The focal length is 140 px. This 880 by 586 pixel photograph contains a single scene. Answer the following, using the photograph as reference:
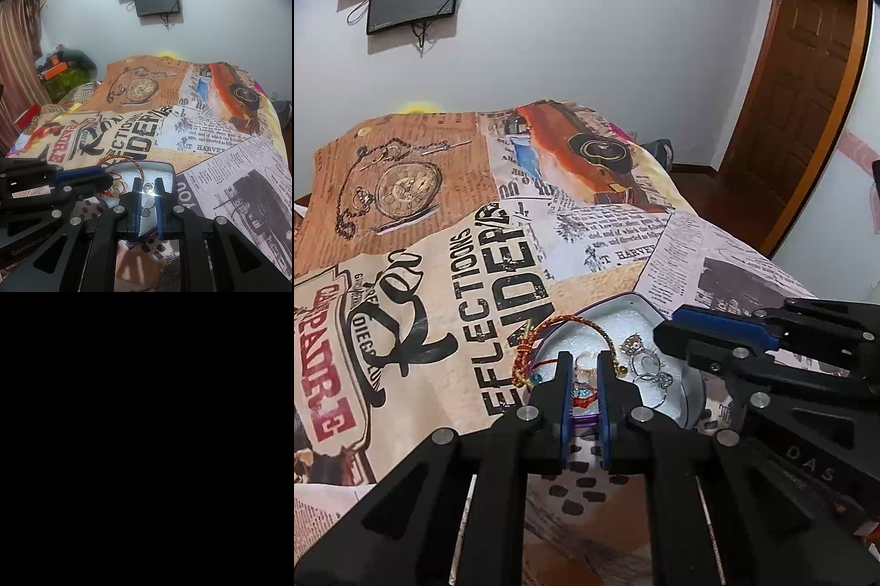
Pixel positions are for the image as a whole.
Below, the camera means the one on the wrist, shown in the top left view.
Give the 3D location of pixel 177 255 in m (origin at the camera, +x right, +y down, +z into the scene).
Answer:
(0.033, 0.114, 0.108)

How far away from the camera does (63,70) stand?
117.2 cm

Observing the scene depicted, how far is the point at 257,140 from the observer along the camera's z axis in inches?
8.12

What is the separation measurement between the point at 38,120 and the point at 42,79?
0.90 metres

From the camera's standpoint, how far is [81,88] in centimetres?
100.9

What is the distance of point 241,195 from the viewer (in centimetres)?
14.2

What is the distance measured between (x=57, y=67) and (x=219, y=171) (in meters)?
1.65

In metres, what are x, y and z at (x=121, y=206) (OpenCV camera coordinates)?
(-0.015, 0.038, 0.081)

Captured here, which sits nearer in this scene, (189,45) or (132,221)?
(132,221)

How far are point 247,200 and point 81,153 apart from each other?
0.28 metres

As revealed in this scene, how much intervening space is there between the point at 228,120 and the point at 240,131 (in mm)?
196

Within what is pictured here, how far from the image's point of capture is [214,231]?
6.0 cm

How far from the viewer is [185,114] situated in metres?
0.36

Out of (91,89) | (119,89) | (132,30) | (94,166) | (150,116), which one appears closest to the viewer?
(94,166)

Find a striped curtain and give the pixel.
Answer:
[4,56]

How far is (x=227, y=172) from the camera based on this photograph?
0.17 meters

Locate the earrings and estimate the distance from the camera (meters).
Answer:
(147, 187), 0.152 meters

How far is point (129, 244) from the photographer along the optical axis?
0.13 metres

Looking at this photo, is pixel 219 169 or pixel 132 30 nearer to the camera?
pixel 219 169
